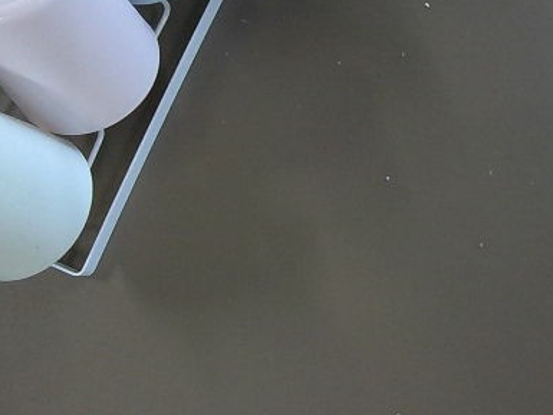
In camera coordinates, the spot at (35, 299) has a depth of 42 cm.
In camera coordinates, the spot at (173, 389) has a depth of 40 cm.
In camera coordinates, the spot at (346, 272) has a depth of 39 cm.
In camera coordinates, the spot at (339, 240) has a depth of 39 cm.
In camera coordinates, the spot at (239, 353) has a depth of 39 cm.
In camera coordinates, the spot at (331, 99) has a depth of 40 cm.
The depth of the spot at (477, 270) is 38 cm.
The actual distance between the spot at (339, 240) and the spot at (239, 353) is close to 9 cm.
